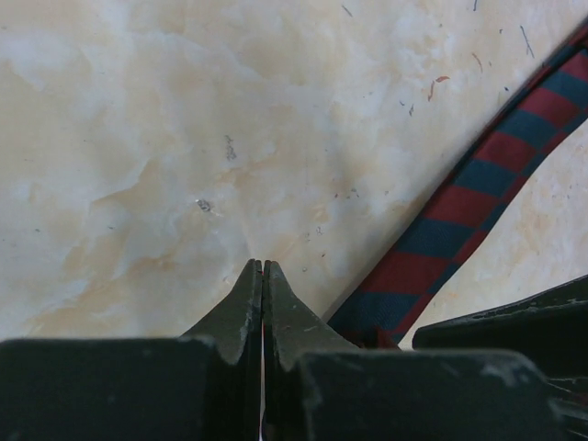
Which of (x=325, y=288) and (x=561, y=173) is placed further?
(x=561, y=173)

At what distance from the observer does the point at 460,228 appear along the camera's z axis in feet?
0.723

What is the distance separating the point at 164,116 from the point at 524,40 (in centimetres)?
24.7

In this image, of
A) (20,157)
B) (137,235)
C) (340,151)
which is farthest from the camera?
(340,151)

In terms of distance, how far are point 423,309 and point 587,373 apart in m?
0.082

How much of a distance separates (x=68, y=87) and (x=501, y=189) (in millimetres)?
229

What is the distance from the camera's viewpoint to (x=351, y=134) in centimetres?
19.6

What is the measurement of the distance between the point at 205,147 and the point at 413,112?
0.397 ft

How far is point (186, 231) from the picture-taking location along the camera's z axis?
154mm

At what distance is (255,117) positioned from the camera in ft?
0.549

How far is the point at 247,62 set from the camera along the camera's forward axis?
16.3cm

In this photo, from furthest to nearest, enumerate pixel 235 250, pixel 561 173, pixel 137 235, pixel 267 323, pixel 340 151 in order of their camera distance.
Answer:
1. pixel 561 173
2. pixel 340 151
3. pixel 235 250
4. pixel 137 235
5. pixel 267 323

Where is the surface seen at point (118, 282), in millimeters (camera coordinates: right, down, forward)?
(-65, 23, 141)

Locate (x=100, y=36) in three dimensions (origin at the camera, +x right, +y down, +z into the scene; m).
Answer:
(-0.067, -0.064, 0.132)

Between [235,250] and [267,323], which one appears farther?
[235,250]

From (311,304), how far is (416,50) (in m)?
0.145

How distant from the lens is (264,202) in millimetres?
172

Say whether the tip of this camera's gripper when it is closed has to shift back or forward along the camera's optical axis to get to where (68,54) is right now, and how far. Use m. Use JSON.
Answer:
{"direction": "back", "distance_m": 0.021}

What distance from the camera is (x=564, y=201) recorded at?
12.24 inches

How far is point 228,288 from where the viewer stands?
0.542 feet

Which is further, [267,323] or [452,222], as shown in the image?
[452,222]

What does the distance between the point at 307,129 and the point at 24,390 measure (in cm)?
16.4

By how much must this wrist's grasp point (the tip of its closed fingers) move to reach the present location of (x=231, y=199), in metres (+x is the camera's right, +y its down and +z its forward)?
(-0.014, -0.028, 0.015)

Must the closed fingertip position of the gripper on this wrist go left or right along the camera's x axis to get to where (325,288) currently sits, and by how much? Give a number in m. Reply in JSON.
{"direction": "right", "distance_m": 0.027}

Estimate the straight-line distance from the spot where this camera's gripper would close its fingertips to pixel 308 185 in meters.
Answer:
0.053

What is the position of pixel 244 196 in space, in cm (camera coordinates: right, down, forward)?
(-2.1, -1.0, 16.7)

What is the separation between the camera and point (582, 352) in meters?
0.141
